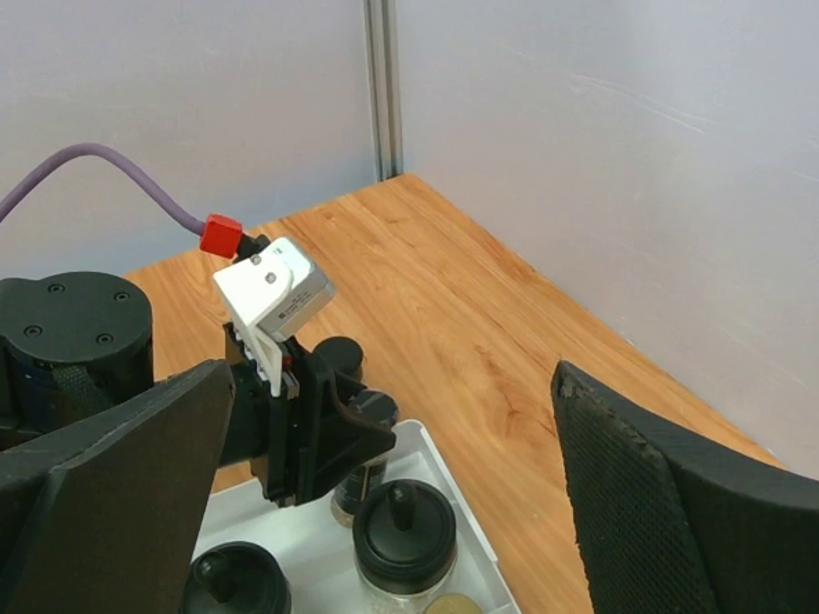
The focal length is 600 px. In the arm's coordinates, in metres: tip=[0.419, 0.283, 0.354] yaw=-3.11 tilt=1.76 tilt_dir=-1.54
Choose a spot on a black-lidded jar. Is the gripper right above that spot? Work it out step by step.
Black-lidded jar: at (403, 522)
Spot straight below the gripper: below the image
Gap right in the image ~ 0.004 m
Gap up in the image ~ 0.080 m
Image right, in the arm's axes = (cos(yaw), sin(yaw)) = (cos(-3.11), sin(-3.11)) = (-1.000, -0.032)
Image up, in the arm's axes = (-sin(yaw), cos(yaw)) = (0.032, -1.000)
Move = gap right * image right + gap up * image up = 0.004 * (-1.000, -0.032) + 0.080 * (0.032, -1.000) = (-0.001, -0.080) m
Target = tip + move = (0.419, 0.283) + (-0.001, -0.080) = (0.418, 0.203) m
Distance to move = sqrt((-0.001)**2 + (-0.080)**2) = 0.080 m
Lined up (within 0.02 m)? 0.080 >= 0.02, so no
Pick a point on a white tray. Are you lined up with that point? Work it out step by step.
White tray: at (299, 534)
Spot straight below the gripper: below the image
Gap right in the image ~ -0.079 m
Gap up in the image ~ 0.140 m
Image right, in the arm's axes = (cos(yaw), sin(yaw)) = (cos(-3.11), sin(-3.11)) = (-1.000, -0.032)
Image up, in the arm's axes = (-sin(yaw), cos(yaw)) = (0.032, -1.000)
Move = gap right * image right + gap up * image up = -0.079 * (-1.000, -0.032) + 0.140 * (0.032, -1.000) = (0.083, -0.137) m
Target = tip + move = (0.419, 0.283) + (0.083, -0.137) = (0.502, 0.146) m
Distance to move = sqrt(0.083**2 + (-0.137)**2) = 0.160 m
Lined up (within 0.02 m)? 0.160 >= 0.02, so no
